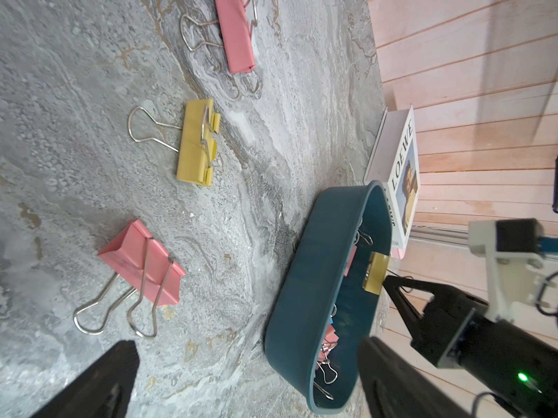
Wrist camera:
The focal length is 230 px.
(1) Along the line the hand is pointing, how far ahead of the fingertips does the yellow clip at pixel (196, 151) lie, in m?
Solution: 0.088 m.
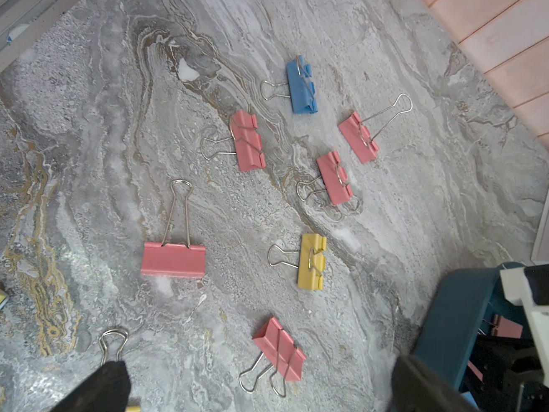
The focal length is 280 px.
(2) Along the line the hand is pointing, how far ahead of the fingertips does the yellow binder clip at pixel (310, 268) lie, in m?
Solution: 0.152 m.
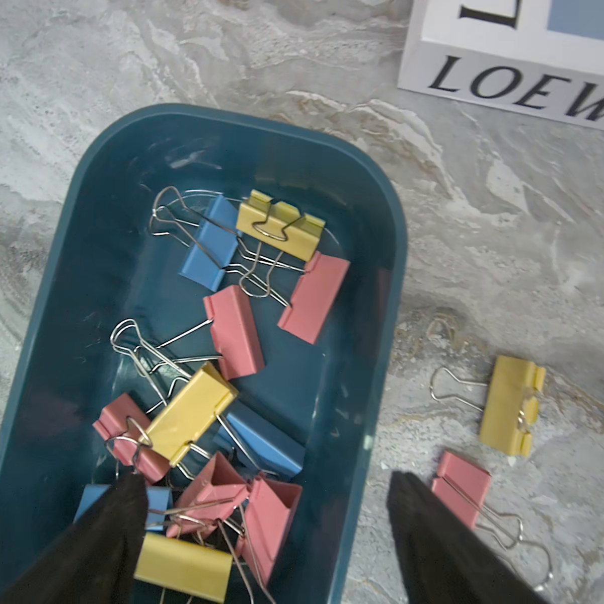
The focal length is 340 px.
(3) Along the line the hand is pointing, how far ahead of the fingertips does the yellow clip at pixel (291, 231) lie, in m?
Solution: 0.133 m.
